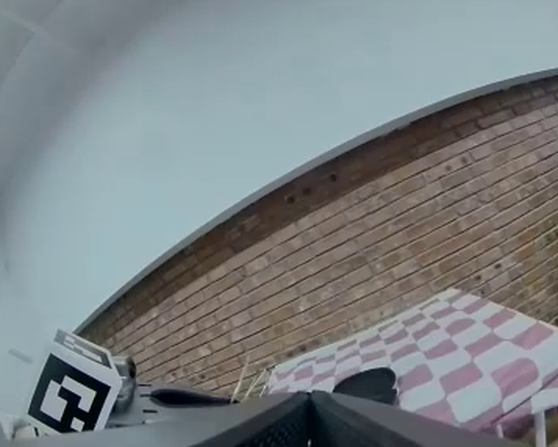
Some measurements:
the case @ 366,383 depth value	43.7 cm.
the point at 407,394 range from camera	35.2 cm.
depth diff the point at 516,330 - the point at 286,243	-66.7 cm.
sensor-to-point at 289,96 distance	90.6 cm.
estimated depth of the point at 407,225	85.3 cm.
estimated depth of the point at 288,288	95.7 cm.
